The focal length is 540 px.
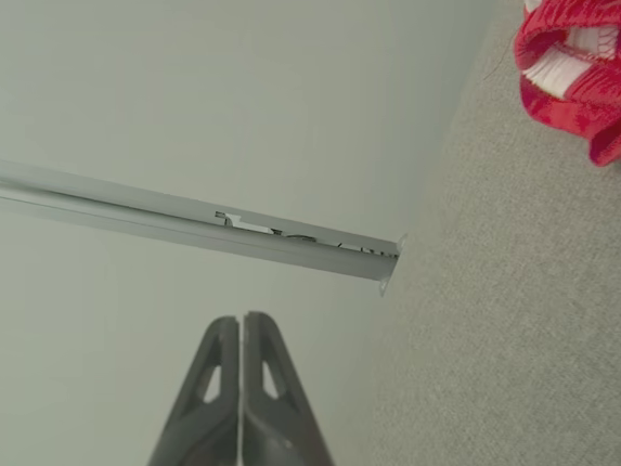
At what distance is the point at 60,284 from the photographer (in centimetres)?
75.7

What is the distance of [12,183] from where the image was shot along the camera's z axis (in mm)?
691

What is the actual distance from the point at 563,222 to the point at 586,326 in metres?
0.051

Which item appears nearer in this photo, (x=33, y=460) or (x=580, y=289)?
(x=580, y=289)

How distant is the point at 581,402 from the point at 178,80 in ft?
1.928

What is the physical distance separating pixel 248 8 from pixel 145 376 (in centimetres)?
56.4

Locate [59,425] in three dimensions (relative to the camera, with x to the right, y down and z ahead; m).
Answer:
(-0.432, 0.331, 0.845)

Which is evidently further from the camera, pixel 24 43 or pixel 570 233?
pixel 24 43

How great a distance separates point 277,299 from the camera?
80.9cm

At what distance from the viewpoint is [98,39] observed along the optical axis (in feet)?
2.097

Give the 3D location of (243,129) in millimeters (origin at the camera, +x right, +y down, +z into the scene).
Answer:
(-90, -134, 703)

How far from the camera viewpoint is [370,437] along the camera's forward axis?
0.392 metres

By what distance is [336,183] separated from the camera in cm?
74.6

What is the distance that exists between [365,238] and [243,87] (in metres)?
0.270

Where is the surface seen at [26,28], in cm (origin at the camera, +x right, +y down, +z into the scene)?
(-34.2, -24.8, 62.2)

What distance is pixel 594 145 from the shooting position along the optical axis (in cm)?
22.8

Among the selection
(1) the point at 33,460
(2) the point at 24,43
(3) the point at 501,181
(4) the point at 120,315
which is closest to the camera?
(3) the point at 501,181

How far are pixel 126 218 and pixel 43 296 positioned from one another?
0.609 ft

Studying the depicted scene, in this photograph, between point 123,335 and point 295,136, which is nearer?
point 295,136

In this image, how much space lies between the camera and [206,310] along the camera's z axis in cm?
79.0

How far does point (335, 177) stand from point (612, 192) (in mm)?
524

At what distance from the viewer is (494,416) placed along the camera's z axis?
0.849 ft

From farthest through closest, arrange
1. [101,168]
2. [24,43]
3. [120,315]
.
1. [120,315]
2. [101,168]
3. [24,43]
